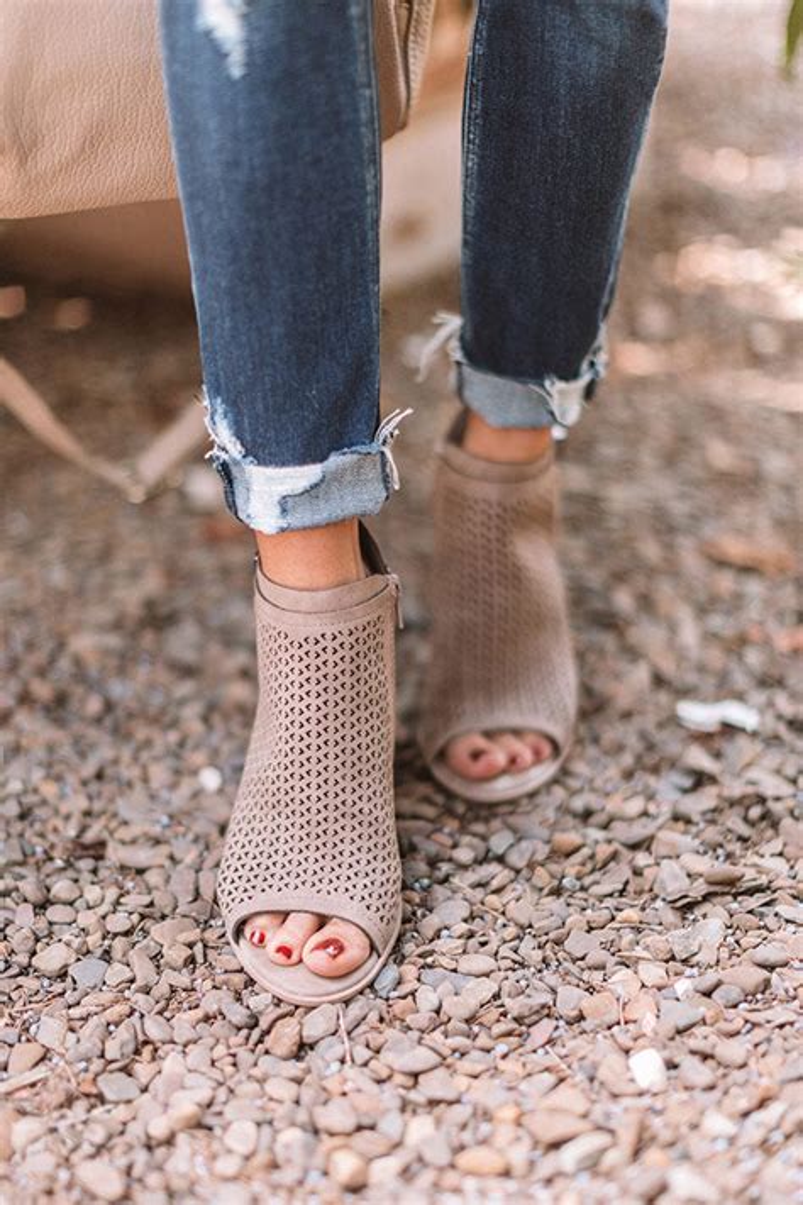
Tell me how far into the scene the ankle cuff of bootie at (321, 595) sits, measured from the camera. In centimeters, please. 106.9
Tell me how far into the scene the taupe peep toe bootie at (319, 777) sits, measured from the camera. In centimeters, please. 109.8
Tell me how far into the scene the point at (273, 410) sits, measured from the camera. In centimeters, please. 101.2
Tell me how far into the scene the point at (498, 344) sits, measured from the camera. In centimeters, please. 118.8
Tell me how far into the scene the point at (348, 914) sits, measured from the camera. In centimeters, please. 108.1
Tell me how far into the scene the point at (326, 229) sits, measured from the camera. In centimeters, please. 99.0
